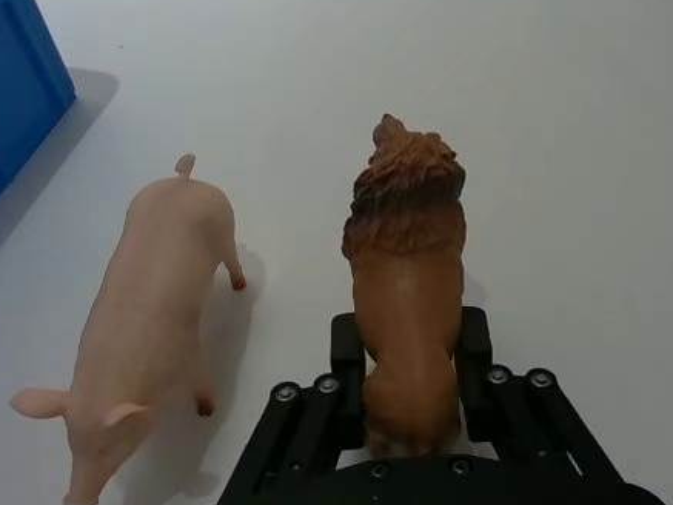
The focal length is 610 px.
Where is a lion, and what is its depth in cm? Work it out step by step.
Location: (405, 253)
Opposite edges: (353, 284), (462, 288)
Apparent span = √((462 − 353)² + (288 − 284)²) = 109 px
Physical span ≈ 2.8 cm
Distance from the camera = focal length × physical span / apparent span = 610 × 2.8 / 109 = 15.7 cm
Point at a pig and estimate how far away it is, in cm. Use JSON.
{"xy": [157, 308], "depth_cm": 15.4}
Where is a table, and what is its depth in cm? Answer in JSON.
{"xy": [672, 116], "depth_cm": 27.0}
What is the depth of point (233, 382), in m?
0.187
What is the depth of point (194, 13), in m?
0.338
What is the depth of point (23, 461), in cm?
17.1
